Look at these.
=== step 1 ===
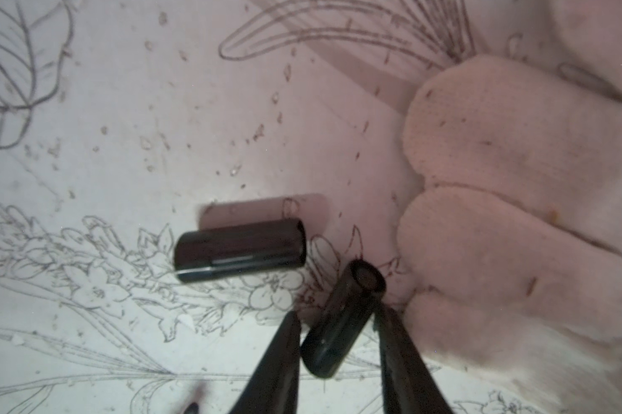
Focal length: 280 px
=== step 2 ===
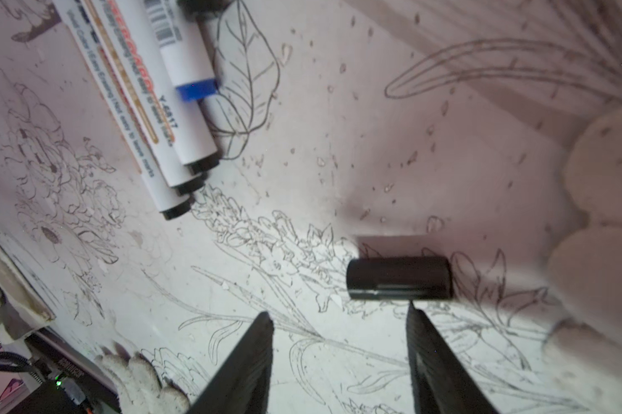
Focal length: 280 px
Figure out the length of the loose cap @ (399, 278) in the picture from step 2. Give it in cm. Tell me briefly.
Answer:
That's around 4 cm.
